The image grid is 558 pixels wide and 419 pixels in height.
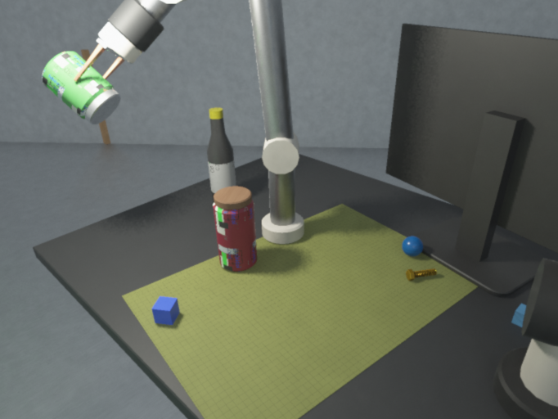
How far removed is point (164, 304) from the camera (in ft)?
2.211

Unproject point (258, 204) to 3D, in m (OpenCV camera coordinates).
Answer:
(-0.051, -0.011, 1.025)

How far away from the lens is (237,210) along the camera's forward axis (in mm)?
729

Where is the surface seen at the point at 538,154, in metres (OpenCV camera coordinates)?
(0.412, -0.088, 0.663)

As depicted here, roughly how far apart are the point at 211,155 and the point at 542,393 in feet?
2.412

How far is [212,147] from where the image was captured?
945 millimetres

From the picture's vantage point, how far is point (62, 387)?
1.524 metres

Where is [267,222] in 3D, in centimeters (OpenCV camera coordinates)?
(-2.5, 2.7, 88.2)

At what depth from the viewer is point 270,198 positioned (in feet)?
2.798

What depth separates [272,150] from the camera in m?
0.777

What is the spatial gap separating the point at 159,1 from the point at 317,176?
0.593 meters

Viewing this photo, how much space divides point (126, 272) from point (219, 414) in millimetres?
372

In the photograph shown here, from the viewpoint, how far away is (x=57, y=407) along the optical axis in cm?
145.4

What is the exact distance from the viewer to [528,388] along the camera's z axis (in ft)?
1.677

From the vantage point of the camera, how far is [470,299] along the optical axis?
710mm
